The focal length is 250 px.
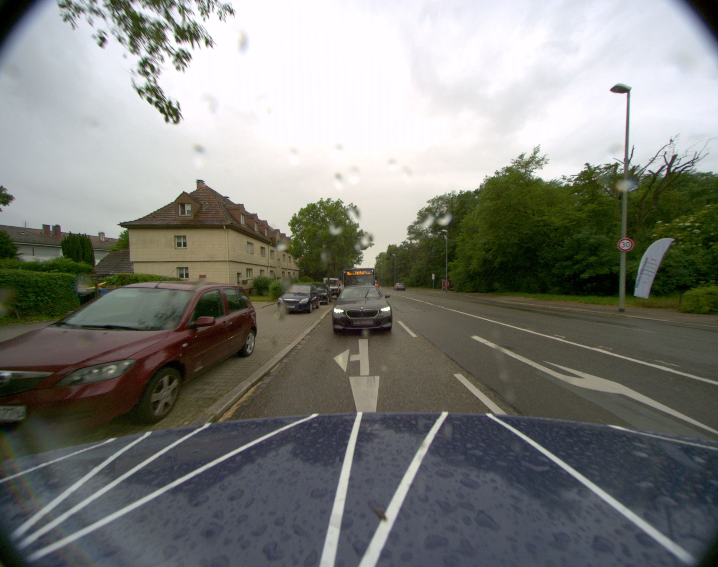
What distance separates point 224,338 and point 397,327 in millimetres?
6339

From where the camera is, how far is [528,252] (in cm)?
2306

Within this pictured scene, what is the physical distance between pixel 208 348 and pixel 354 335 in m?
4.83

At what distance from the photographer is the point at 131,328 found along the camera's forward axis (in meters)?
3.98

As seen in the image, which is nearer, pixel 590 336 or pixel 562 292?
pixel 590 336

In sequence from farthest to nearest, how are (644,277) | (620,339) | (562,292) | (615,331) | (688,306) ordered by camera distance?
(562,292) → (644,277) → (688,306) → (615,331) → (620,339)

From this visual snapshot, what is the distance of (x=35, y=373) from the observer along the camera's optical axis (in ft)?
7.34

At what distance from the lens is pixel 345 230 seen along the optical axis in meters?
20.8

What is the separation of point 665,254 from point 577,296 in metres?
5.90

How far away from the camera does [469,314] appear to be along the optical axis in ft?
39.9

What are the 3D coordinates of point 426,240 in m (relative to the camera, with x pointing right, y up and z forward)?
(15.72, 11.06, 60.33)

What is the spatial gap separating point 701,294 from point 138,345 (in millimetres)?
18860

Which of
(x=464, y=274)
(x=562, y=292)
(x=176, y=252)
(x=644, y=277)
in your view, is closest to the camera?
(x=644, y=277)

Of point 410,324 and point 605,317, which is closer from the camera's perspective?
point 410,324

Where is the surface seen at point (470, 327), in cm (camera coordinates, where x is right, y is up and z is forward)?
(380, -144, 873)

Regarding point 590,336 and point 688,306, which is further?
point 688,306

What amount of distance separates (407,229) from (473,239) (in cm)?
3036

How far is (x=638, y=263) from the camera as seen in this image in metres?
16.0

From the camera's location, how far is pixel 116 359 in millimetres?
2542

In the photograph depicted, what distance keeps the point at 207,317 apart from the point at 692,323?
15.8 meters

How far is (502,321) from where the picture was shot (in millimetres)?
10106

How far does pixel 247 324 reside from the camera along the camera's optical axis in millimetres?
5062

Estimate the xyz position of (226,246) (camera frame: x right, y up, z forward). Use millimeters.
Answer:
(-11217, 3330, 21135)
